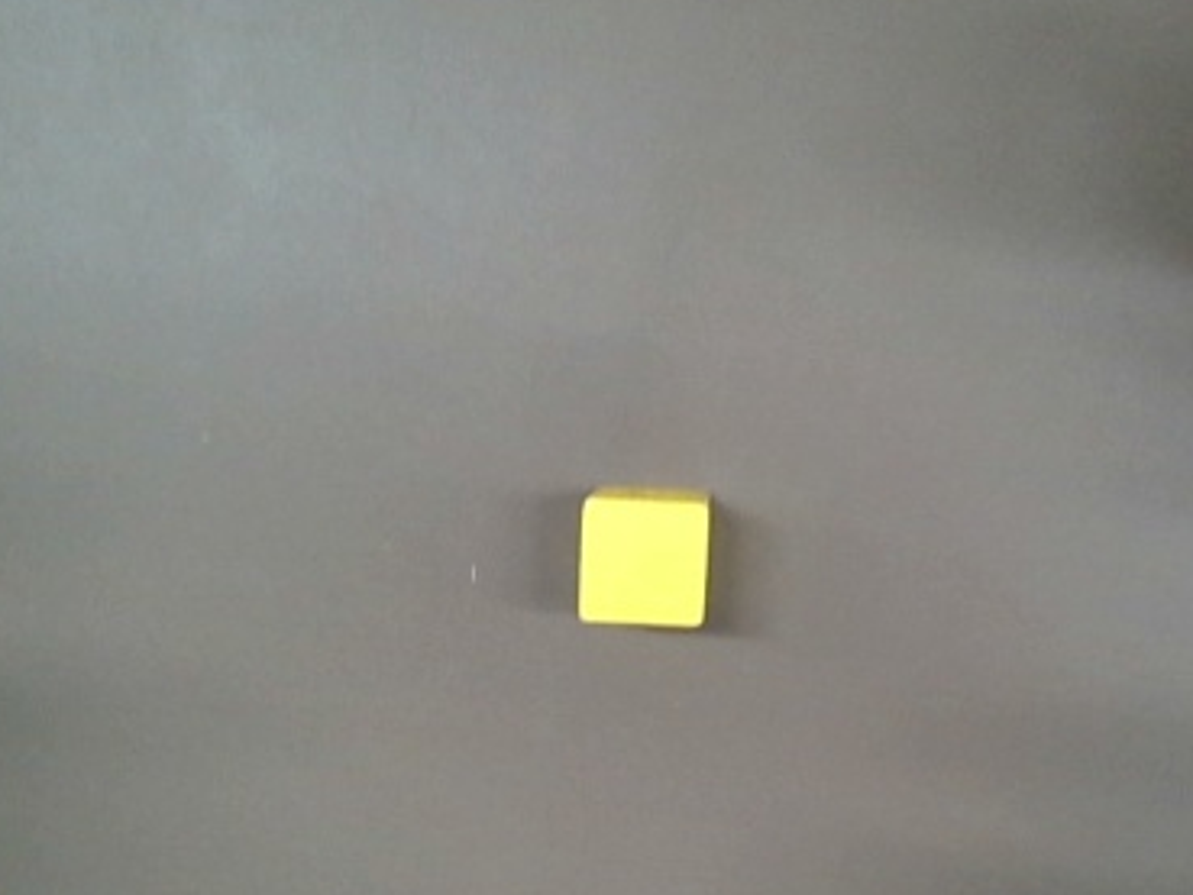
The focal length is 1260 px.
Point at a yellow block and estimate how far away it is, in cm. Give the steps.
Location: (638, 537)
Endpoints: (640, 626), (648, 490)
Size in the image = √((648 − 640)² + (626 − 490)²) = 136 px
Physical size ≈ 5.3 cm
Depth = focal length × physical size ÷ size in the image = 1260 × 5.3 ÷ 136 = 49.1 cm
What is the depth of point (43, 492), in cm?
55.0
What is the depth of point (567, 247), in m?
0.523
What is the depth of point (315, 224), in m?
0.526
